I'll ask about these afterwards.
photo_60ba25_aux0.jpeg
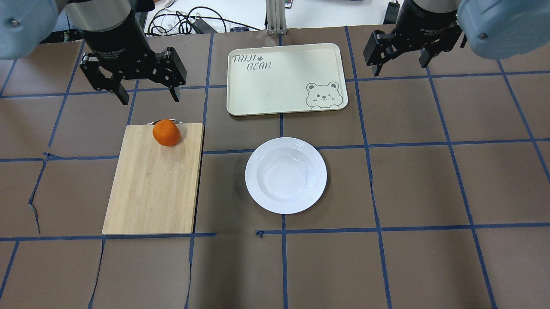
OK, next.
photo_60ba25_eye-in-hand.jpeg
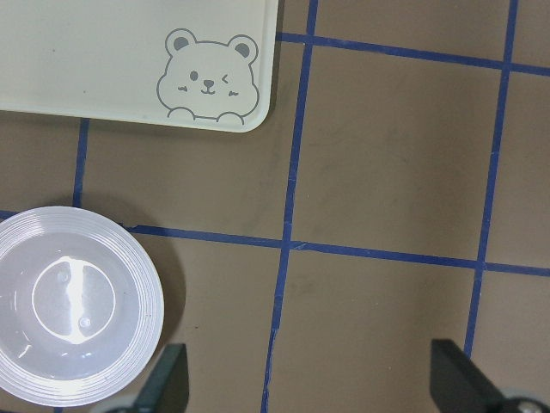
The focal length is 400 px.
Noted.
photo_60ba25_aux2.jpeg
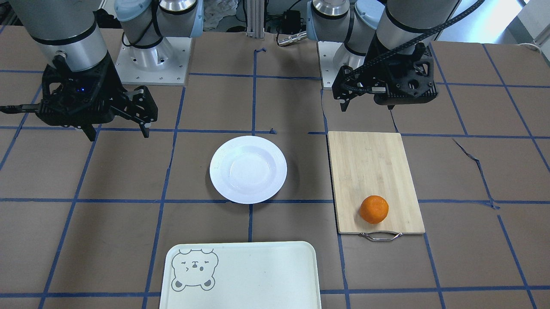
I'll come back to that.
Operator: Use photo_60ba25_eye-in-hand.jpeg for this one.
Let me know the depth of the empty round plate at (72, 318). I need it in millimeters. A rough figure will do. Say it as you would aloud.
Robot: Four hundred sixty-five millimetres.
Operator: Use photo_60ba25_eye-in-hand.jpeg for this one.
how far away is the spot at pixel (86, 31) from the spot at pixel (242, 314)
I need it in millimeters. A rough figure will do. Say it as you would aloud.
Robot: Three hundred seventy-one millimetres.
